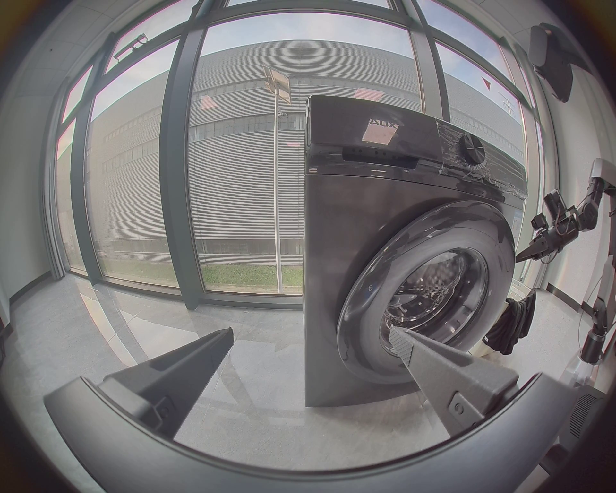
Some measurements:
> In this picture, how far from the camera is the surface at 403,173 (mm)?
215 mm
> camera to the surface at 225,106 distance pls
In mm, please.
702 mm
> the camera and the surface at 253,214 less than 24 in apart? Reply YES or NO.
NO
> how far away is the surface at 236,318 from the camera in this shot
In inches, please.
35.3 in
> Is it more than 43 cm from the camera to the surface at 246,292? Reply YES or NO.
YES
